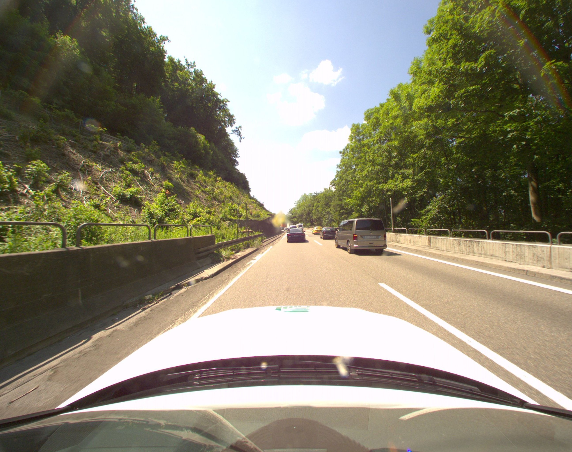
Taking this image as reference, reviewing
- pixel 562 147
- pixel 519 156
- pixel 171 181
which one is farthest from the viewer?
pixel 171 181

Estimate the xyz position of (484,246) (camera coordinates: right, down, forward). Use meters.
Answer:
(7.92, 0.87, 8.73)

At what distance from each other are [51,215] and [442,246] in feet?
58.1

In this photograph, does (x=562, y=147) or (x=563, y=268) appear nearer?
(x=563, y=268)

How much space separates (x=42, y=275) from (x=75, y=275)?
16.1 inches

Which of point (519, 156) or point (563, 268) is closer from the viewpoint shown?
point (563, 268)

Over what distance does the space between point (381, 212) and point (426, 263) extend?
993 inches

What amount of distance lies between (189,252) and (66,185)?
11.6 m

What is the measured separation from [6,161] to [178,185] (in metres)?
13.3

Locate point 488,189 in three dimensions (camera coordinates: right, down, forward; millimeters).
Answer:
(14047, -2479, 15122)

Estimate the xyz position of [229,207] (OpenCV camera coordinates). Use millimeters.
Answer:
(-7541, -2118, 26796)

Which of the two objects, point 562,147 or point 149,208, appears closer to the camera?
point 562,147

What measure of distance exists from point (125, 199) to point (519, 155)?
79.0 feet

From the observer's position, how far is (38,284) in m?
2.87

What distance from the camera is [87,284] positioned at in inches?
139

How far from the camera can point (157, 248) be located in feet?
17.6

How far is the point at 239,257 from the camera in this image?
10330 millimetres

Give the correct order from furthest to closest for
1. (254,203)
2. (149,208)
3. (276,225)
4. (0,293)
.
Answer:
(254,203), (276,225), (149,208), (0,293)

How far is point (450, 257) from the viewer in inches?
378

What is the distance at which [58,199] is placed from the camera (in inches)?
424

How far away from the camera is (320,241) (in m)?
21.8

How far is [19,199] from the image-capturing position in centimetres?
914

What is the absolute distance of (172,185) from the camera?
2294cm
